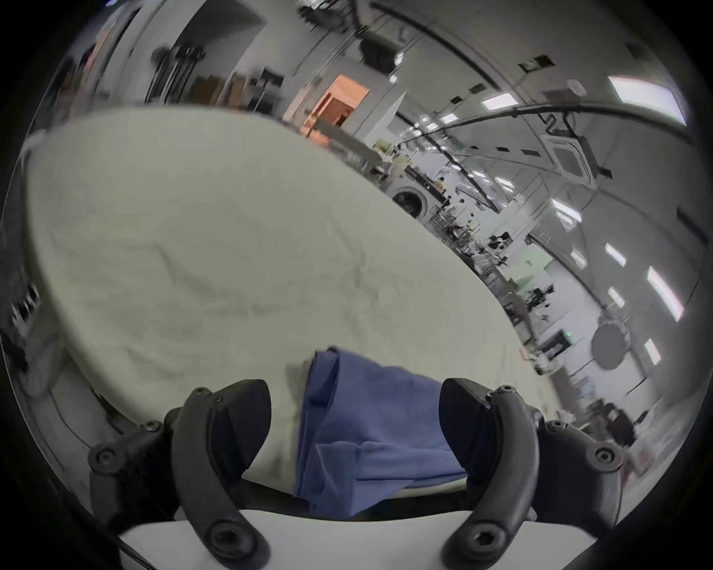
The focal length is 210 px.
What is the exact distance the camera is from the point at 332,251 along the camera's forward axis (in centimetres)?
29.6

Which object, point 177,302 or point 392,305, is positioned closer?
point 177,302

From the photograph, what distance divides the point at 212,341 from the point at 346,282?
0.572 feet

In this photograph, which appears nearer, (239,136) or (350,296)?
(350,296)

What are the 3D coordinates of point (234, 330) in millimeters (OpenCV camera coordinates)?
(-89, 33, 134)

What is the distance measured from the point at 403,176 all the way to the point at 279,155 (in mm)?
1805

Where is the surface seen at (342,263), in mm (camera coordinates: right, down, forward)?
(-21, -31, 291)

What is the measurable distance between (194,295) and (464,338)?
46.9 cm

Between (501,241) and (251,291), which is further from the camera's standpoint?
(501,241)

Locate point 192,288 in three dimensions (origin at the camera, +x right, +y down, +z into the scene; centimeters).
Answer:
(-12.5, 0.2, 12.8)

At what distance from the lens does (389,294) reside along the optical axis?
32.1cm

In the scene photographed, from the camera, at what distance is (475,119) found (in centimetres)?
435.7

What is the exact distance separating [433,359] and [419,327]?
0.057m

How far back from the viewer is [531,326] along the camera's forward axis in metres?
2.220

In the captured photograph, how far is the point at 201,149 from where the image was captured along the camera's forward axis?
254 millimetres

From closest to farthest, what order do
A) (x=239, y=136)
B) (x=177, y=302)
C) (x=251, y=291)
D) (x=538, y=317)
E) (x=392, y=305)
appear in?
1. (x=177, y=302)
2. (x=251, y=291)
3. (x=392, y=305)
4. (x=239, y=136)
5. (x=538, y=317)

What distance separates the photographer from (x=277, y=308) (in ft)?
0.570

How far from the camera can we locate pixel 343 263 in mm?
292

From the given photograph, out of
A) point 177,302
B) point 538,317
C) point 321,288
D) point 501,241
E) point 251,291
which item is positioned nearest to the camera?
point 177,302

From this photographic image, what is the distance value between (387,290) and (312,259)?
0.131m

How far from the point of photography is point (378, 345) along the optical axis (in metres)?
0.225

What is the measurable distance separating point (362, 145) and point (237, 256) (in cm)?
197.8

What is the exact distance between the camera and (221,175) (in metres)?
0.243
